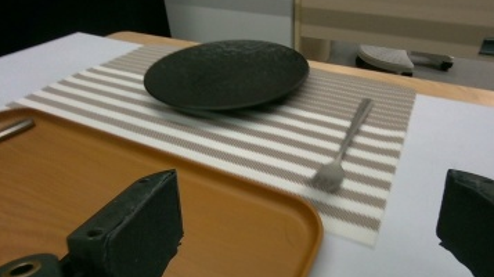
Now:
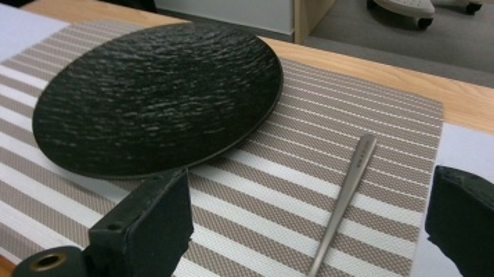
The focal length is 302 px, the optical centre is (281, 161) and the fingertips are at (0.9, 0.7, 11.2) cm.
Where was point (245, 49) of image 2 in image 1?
[280, 54]
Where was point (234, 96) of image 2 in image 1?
[275, 78]
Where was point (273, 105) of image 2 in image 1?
[300, 82]
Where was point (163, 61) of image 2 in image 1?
[222, 61]
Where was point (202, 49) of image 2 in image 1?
[249, 55]
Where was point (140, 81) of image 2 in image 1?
[208, 71]
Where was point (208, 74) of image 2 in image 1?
[254, 67]
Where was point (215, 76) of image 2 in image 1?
[260, 69]
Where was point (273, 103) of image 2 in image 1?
[303, 78]
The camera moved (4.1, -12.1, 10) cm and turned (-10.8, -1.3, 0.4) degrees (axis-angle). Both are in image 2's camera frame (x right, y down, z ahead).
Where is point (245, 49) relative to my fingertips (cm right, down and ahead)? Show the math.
Match in image 1: (280, 54)
Lens distortion: small
With the camera's turn undone = (280, 54) rotated by (10.8, 1.3, -0.4) degrees = (286, -16)
Shift in y = -16 − 49 = -65 px
Pixels from centre = -16 − 161 = -177 px
Depth = (focal length × move down − pixels from centre × move ahead) / shift = (302 × (-12.1) − (-177) × 10) / (-65) = (-3654.2 − (-1770)) / (-65) = -1884.2 / (-65) = 29.0 cm
Right of the camera = (x − centre x) × depth / focal length = (245 − 281) × 29.0 / 302 = -3.5 cm
Down from the camera = (y − centre y) × depth / focal length = (49 − 161) × 29.0 / 302 = -10.8 cm
From the fingertips = (right, down, depth) − fingertips = (-3.5, -10.8, 29.0) − (0.9, 0.7, 11.2) = (-4.4, -11.5, 17.8) cm
Between the fingers? no
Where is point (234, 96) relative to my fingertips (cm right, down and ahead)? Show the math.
Match in image 1: (275, 78)
Lens distortion: small
With the camera's turn undone = (275, 78) rotated by (10.8, 1.3, -0.4) degrees = (281, 13)
Shift in y = 13 − 96 = -83 px
Pixels from centre = 13 − 161 = -148 px
Depth = (focal length × move down − pixels from centre × move ahead) / shift = (302 × (-12.1) − (-148) × 10) / (-83) = (-3654.2 − (-1480)) / (-83) = -2174.2 / (-83) = 26.2 cm
Right of the camera = (x − centre x) × depth / focal length = (234 − 281) × 26.2 / 302 = -4.1 cm
Down from the camera = (y − centre y) × depth / focal length = (96 − 161) × 26.2 / 302 = -5.6 cm
From the fingertips = (right, down, depth) − fingertips = (-4.1, -5.6, 26.2) − (0.9, 0.7, 11.2) = (-5.0, -6.3, 15.0) cm
Between the fingers? no
